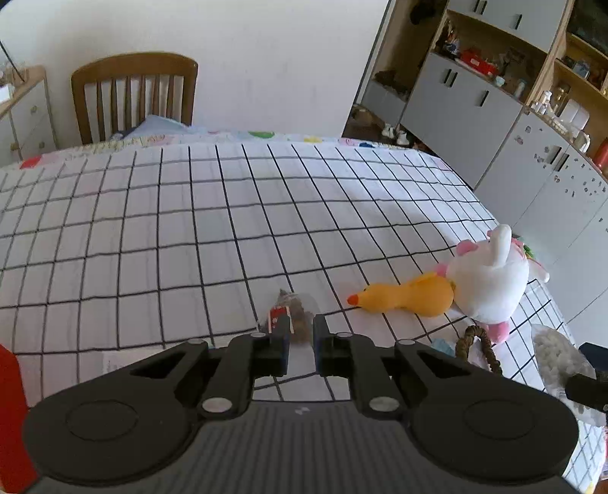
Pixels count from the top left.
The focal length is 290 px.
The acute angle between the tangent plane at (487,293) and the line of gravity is 18°.
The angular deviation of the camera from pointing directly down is 43°.
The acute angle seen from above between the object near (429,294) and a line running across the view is 2°.
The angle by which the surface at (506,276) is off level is 49°.
